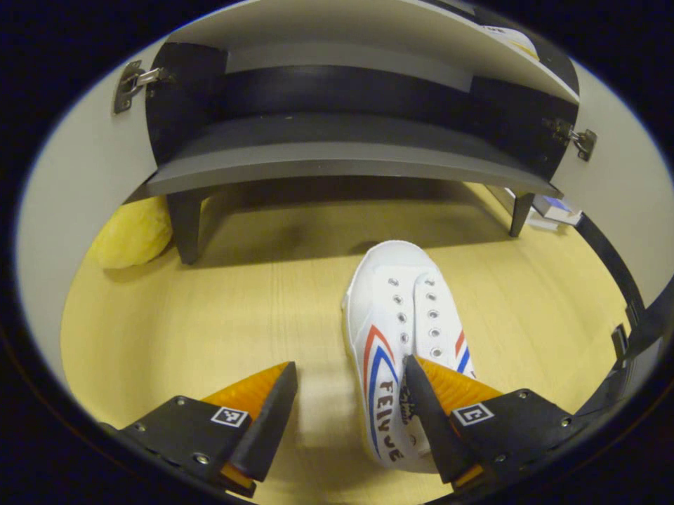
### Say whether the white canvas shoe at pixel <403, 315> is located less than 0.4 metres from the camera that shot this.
Yes.

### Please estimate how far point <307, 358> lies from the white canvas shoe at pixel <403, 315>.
0.097 metres.

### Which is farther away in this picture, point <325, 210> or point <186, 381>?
Point <325, 210>.

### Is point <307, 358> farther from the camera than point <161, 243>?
No.

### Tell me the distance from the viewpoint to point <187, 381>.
0.148 metres.

